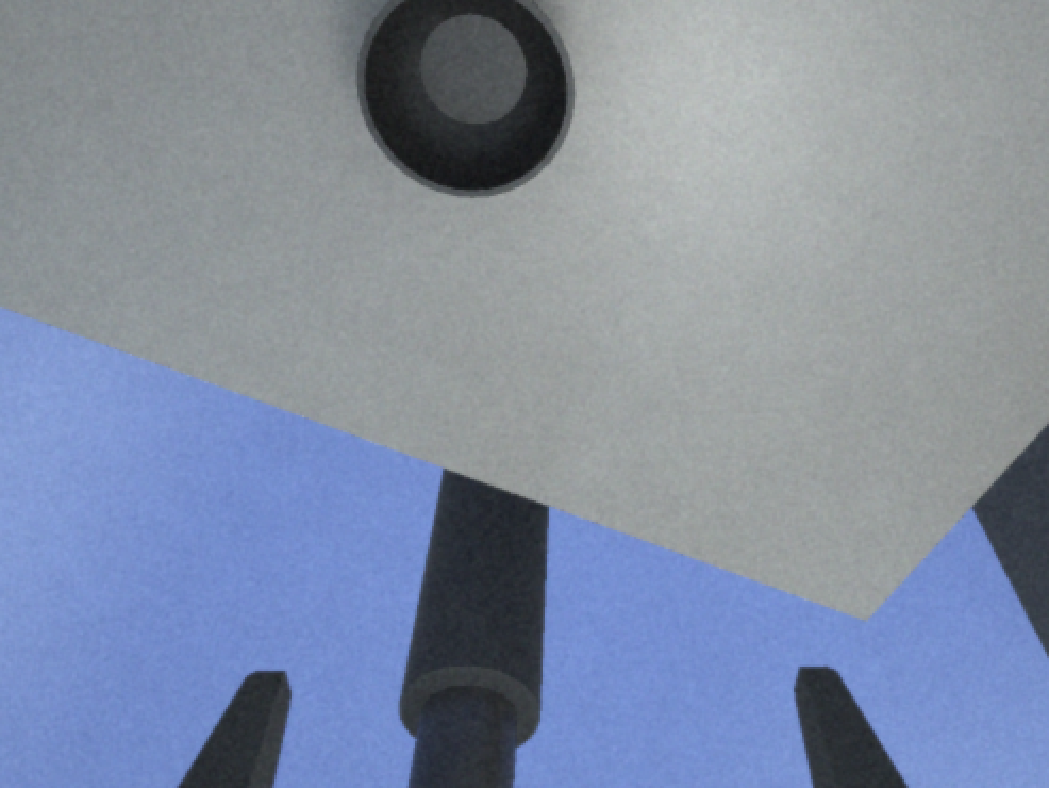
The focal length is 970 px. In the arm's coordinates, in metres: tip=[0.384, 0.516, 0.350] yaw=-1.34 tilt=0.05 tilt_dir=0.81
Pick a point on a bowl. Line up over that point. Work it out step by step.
Bowl: pixel (467, 86)
Going straight down, the gripper lands at: (567, 85)
Error right in the picture ≈ -0.041 m
Error up in the picture ≈ -0.010 m
Picture right, in the arm's axes = (cos(yaw), sin(yaw)) = (cos(-1.34), sin(-1.34)) = (0.229, -0.973)
Picture up, in the arm's axes = (-sin(yaw), cos(yaw)) = (0.973, 0.229)
Move = error right × picture right + error up × picture up = -0.041 × (0.229, -0.973) + (-0.010) × (0.973, 0.229) = (-0.019, 0.038) m
Goal = tip + move = (0.384, 0.516) + (-0.019, 0.038) = (0.365, 0.554) m
Distance to move = √((-0.019)² + 0.038²) = 0.042 m
Lined up before the move (within 0.02 m)? 0.042 ≥ 0.02, so no
